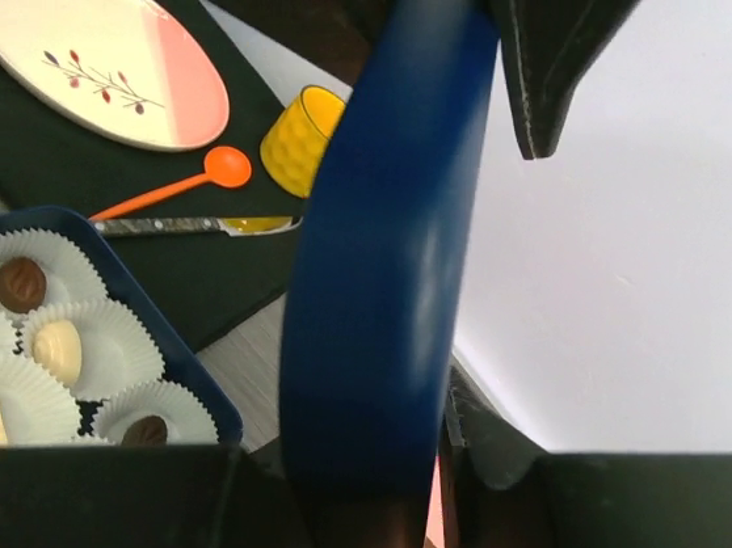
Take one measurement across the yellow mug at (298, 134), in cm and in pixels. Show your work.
True size ≈ 10.6 cm
Edge pixels: (279, 184), (318, 87)
Size in pixels = √((318 - 279)² + (184 - 87)²) = 105 px
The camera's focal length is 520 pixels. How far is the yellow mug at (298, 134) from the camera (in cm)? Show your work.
Distance from the camera = focal length · true size / size in pixels = 520 · 10.6 / 105 = 52.5 cm
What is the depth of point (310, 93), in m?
0.510
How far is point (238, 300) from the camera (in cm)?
42.1
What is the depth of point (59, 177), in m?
0.360
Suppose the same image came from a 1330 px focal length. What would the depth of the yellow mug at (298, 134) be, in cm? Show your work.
Distance from the camera = focal length · true size / size in pixels = 1330 · 10.6 / 105 = 134.3 cm
